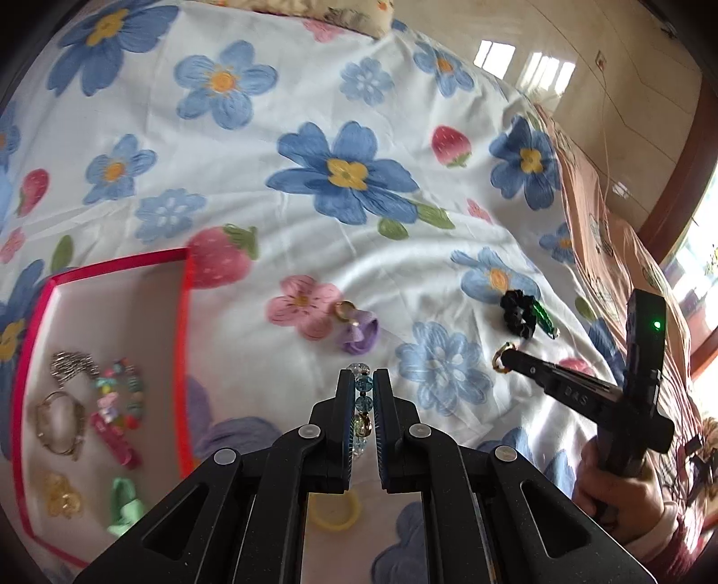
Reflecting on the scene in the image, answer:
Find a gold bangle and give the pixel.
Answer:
[61,425]

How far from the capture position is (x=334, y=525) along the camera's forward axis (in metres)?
0.151

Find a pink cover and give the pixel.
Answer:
(601, 243)

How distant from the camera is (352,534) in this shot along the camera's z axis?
14.9cm

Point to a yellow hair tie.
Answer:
(334, 512)

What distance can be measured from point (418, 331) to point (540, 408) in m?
0.173

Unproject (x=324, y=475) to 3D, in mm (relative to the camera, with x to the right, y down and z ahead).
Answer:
(-11, 45, 64)

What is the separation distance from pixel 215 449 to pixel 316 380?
105 mm

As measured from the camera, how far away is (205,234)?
0.308 meters

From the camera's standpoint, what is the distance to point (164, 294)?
21.9 cm

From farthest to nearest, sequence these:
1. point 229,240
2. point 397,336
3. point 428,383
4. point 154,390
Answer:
point 229,240
point 397,336
point 428,383
point 154,390

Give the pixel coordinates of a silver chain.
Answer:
[72, 364]

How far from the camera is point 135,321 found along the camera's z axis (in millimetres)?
196

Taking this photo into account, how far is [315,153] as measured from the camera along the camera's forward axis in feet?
1.506

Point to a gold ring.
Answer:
(345,311)

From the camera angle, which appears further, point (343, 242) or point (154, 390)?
point (343, 242)

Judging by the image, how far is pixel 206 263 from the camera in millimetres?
284

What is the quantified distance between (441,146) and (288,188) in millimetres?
381

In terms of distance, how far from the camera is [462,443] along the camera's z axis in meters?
0.218

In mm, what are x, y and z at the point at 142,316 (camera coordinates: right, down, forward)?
(-210, 9, 200)

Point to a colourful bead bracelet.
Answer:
(121, 391)

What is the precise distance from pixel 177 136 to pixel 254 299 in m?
0.347

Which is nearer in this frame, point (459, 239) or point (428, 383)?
point (428, 383)
